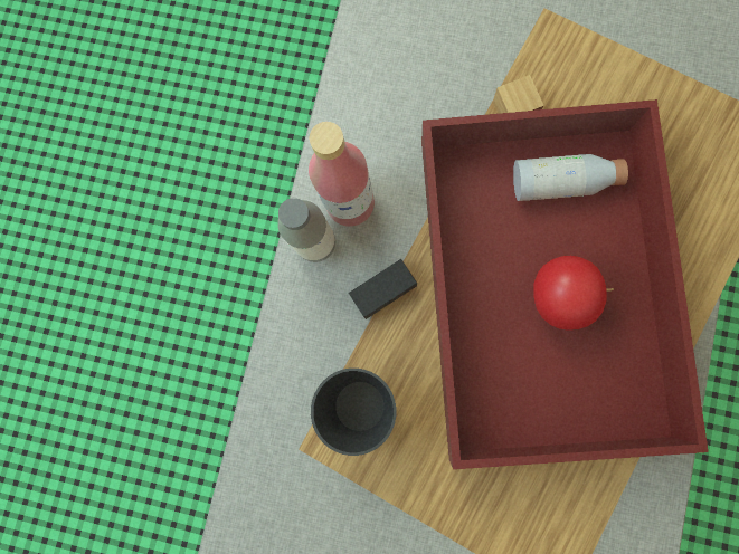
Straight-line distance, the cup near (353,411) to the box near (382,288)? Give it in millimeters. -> 147 mm
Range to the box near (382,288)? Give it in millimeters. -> 758 mm
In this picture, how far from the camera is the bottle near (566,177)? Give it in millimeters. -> 744 mm
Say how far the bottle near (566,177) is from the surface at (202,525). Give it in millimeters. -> 1217 mm
